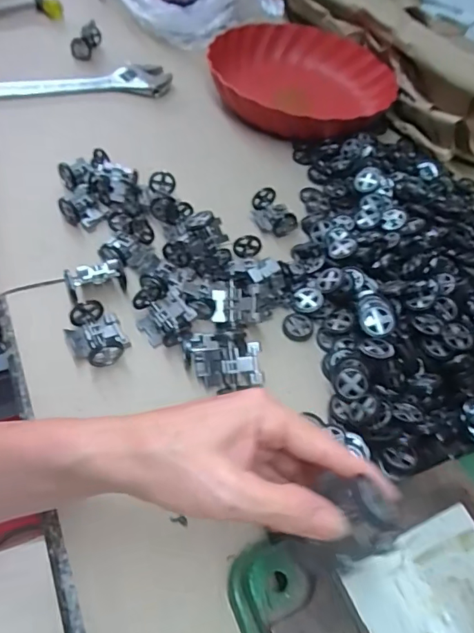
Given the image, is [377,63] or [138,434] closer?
[138,434]

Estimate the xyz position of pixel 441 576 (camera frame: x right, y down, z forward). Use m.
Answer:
(0.114, 0.145, 0.265)

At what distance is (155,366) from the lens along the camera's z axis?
382 mm

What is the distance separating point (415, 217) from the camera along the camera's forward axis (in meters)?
0.48

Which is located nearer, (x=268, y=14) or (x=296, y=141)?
(x=296, y=141)

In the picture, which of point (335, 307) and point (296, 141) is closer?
point (335, 307)

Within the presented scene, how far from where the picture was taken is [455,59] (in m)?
0.55

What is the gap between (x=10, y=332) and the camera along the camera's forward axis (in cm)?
38.0

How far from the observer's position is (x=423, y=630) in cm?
24.8

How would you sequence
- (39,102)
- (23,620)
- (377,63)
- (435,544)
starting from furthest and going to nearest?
(377,63)
(39,102)
(23,620)
(435,544)

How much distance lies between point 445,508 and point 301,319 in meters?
0.19

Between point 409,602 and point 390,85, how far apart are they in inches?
24.08

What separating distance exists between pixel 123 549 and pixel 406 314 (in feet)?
0.94

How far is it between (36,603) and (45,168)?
0.48m

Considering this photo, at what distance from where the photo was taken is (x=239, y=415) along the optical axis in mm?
230

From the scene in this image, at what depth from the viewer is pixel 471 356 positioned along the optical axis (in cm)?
37.5

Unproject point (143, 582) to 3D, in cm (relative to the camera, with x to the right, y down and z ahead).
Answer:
(-5.7, 16.3, 29.0)

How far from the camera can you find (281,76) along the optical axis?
699mm

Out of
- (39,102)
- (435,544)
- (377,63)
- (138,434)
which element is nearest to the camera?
(138,434)

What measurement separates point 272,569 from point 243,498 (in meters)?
0.10

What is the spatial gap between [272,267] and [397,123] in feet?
1.15

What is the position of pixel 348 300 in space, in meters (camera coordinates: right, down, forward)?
(0.100, -0.014, 0.428)

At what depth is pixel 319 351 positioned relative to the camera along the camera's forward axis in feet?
1.35
